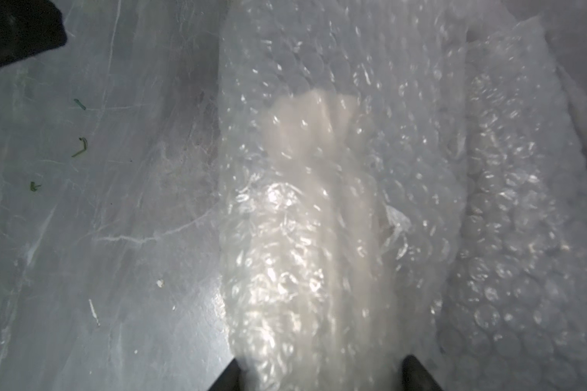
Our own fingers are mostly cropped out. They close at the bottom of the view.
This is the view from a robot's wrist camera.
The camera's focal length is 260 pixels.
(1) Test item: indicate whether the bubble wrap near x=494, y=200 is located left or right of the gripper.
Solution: right
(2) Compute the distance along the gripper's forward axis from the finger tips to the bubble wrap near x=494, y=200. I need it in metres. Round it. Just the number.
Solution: 0.05
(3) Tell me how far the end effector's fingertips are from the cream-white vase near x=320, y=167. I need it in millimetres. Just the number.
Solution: 69
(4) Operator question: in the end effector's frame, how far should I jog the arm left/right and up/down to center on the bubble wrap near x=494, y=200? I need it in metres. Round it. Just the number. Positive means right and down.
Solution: [0.08, -0.04]
